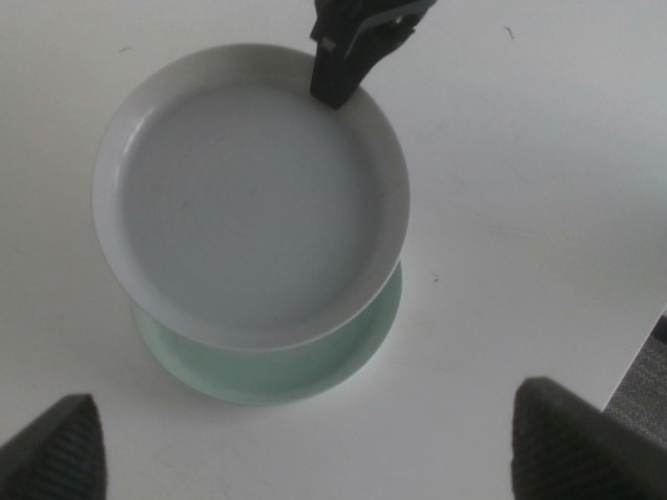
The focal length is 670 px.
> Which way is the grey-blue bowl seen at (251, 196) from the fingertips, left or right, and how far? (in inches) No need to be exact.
1 left
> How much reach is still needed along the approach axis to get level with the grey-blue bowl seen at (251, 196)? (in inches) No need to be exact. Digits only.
11
